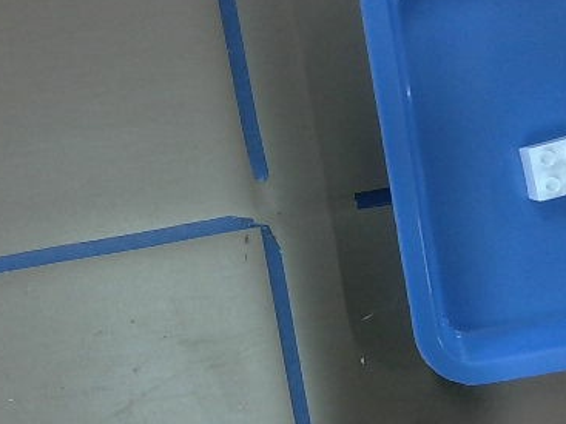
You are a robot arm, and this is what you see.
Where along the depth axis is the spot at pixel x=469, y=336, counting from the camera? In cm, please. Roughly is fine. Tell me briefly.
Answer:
Approximately 45 cm.
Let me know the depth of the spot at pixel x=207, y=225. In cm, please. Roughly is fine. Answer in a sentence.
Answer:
The camera is 45 cm from the spot at pixel x=207, y=225.
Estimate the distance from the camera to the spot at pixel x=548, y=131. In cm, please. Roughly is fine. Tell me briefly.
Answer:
Roughly 44 cm.
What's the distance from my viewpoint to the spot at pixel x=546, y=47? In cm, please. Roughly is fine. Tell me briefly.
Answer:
Depth: 43 cm.
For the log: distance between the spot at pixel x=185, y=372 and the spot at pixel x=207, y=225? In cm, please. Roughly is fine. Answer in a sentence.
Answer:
My estimate is 10 cm.
